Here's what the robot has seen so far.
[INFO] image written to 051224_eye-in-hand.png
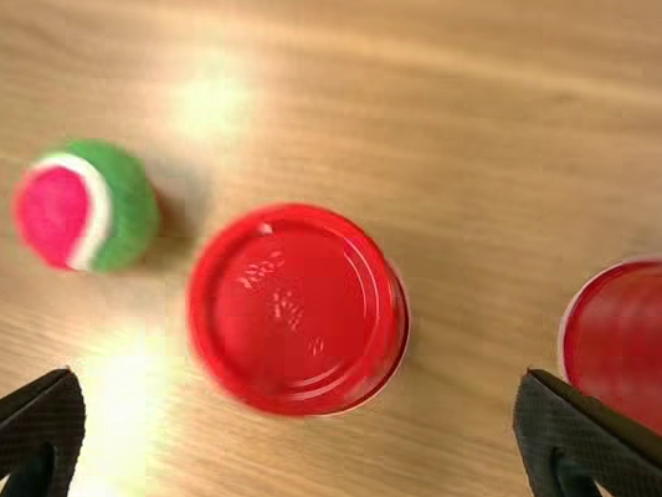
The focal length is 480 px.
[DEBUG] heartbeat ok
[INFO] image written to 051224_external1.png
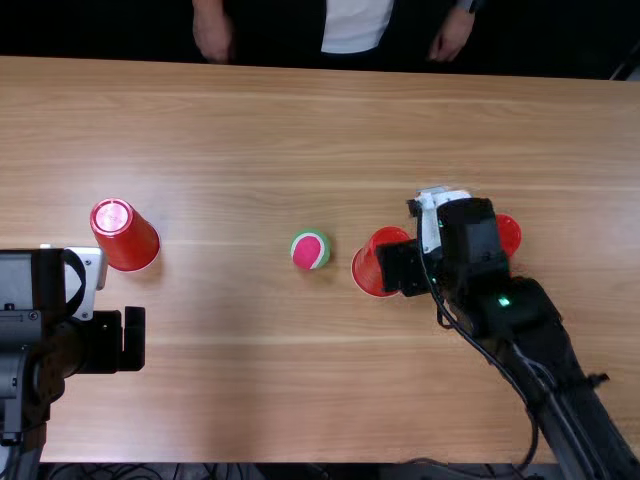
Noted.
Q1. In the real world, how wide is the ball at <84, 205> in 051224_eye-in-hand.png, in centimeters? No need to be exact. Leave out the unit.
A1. 6

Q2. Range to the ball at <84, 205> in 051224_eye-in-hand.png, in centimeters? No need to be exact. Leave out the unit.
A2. 21

